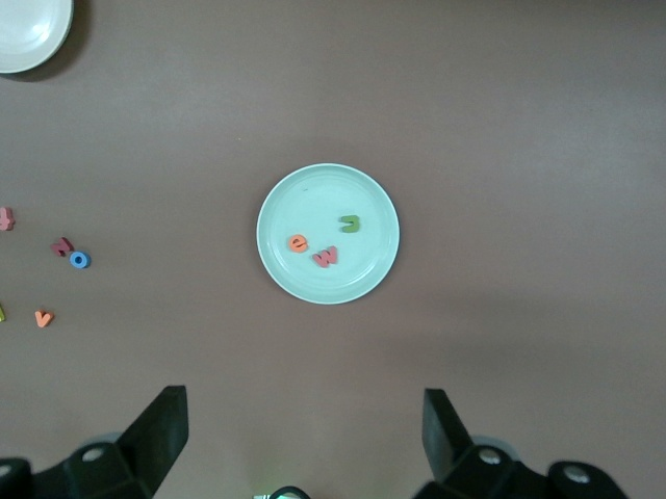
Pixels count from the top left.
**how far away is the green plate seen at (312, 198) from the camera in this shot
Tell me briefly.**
57.3 cm or so.

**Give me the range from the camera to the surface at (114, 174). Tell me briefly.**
Looks like 57.5 cm.

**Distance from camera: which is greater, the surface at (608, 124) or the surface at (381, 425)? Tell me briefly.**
That would be the surface at (381, 425).

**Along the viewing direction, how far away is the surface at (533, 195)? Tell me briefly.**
Roughly 57.1 cm.

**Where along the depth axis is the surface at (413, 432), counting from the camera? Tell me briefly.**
Looks like 63.9 cm.

